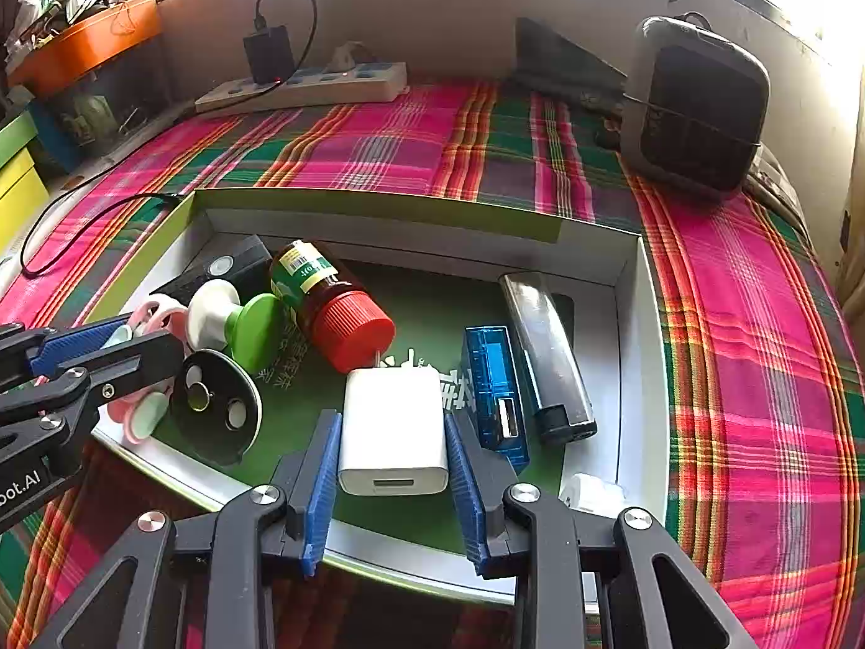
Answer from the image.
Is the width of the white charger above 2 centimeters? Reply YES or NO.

YES

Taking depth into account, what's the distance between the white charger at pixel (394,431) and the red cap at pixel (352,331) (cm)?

3.9 centimeters

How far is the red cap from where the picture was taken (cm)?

13.1 centimeters

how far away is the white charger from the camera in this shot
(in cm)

11.0 centimeters

